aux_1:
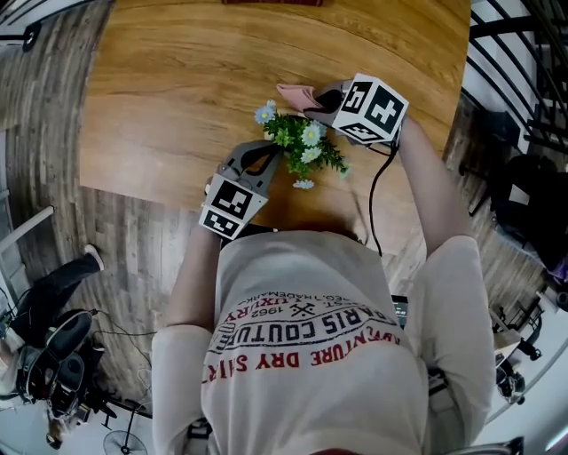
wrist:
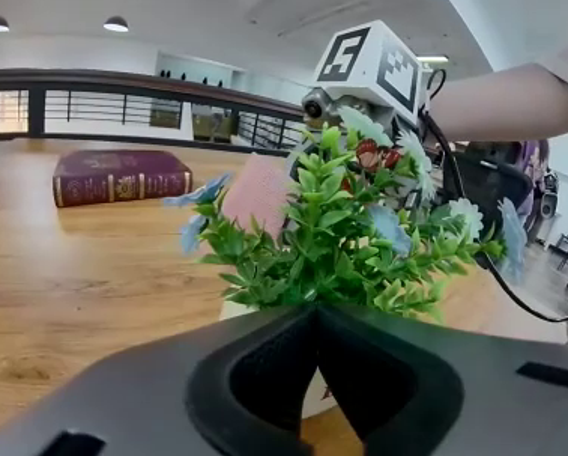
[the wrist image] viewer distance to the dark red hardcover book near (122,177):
309 mm
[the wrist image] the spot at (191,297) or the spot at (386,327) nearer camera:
the spot at (386,327)
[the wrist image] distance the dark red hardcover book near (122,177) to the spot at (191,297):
232 mm
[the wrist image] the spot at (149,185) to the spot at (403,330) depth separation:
265 mm
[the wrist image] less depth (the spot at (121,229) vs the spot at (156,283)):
the spot at (156,283)
